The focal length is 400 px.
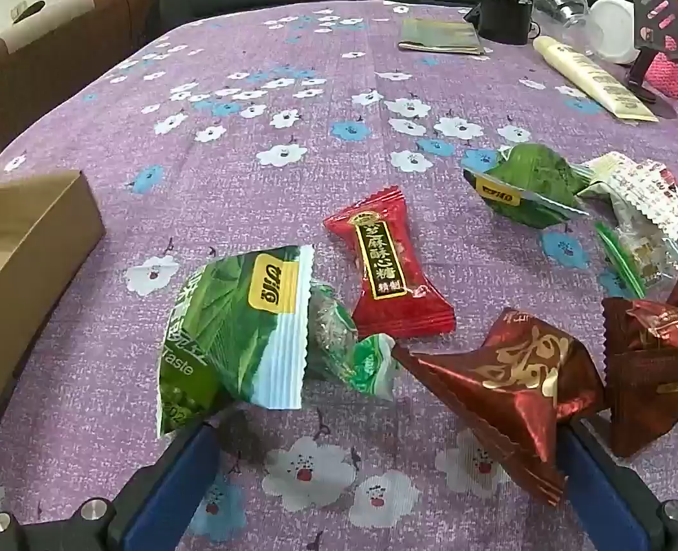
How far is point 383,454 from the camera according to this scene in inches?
4.07

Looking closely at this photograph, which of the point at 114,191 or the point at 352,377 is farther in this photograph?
the point at 114,191

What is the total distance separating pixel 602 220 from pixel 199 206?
195 millimetres

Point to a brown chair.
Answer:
[49, 52]

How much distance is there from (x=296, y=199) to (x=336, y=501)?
0.130m

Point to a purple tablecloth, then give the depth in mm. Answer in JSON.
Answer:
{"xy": [327, 123], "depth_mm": 225}

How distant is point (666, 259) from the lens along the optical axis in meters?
0.120

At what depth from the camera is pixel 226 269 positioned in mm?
109

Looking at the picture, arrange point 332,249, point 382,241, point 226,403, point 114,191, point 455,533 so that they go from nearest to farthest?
point 455,533, point 226,403, point 382,241, point 332,249, point 114,191

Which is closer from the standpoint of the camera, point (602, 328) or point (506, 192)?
point (602, 328)

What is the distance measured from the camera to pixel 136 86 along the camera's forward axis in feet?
1.120

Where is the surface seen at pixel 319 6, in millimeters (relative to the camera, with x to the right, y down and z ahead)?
(-39, -388, 476)

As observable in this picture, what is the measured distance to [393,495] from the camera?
3.75 inches

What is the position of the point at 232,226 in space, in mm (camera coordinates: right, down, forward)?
(-48, -22, 173)

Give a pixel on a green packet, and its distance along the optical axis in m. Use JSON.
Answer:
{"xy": [237, 330], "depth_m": 0.098}

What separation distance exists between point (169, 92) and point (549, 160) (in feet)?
1.022

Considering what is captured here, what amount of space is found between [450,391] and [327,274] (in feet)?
0.247

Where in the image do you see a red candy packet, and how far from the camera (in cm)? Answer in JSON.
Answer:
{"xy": [392, 268], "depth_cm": 12.8}

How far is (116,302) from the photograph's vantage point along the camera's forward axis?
152 millimetres

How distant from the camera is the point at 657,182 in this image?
122 mm

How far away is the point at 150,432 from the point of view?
113 millimetres
